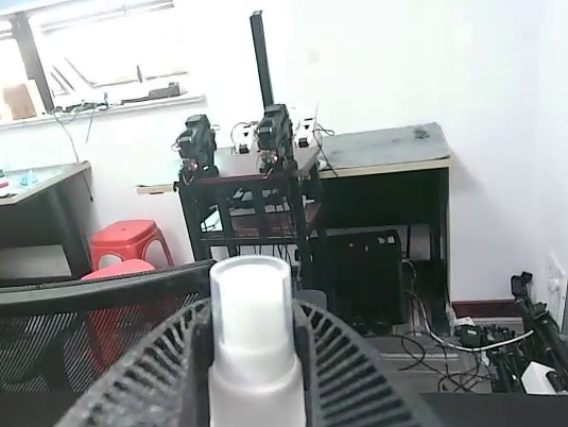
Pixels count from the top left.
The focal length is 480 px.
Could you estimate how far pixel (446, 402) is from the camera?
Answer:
51 centimeters
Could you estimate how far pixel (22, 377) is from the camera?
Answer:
68 centimeters
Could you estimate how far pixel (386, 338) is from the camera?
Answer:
171 centimeters
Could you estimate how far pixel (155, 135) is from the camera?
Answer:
210 centimeters
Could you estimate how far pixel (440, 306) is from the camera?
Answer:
182 centimeters
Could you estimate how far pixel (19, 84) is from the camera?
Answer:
222 centimeters
